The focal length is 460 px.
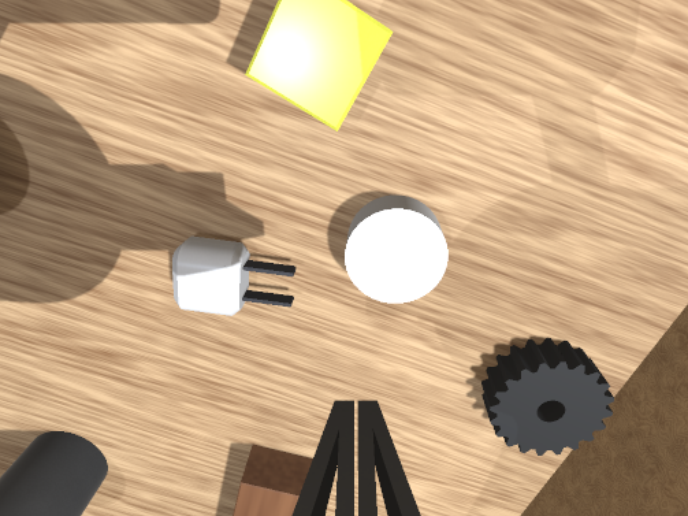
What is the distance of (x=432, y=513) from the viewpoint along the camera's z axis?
23.0 cm

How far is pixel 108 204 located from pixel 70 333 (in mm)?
65

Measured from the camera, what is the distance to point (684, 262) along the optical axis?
170 mm

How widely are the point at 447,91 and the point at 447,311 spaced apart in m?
0.08

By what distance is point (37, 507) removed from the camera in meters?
0.19

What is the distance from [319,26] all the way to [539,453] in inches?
7.04

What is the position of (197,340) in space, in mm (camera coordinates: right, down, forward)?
(-62, 35, 197)

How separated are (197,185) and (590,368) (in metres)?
0.16

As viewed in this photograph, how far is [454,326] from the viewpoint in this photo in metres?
0.19

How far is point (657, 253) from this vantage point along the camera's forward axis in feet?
0.55

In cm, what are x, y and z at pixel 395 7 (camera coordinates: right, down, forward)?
(1.6, -7.6, 14.4)

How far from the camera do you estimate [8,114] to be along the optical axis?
164 millimetres

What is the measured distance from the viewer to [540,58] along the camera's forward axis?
0.481ft

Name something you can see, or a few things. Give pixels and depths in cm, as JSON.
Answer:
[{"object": "cube", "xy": [318, 49], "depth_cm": 12.3}, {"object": "plug", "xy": [220, 277], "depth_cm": 16.2}, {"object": "gear", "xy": [539, 383], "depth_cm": 17.5}, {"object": "cap", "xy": [395, 249], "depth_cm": 15.7}]

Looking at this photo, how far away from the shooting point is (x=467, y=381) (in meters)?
0.20
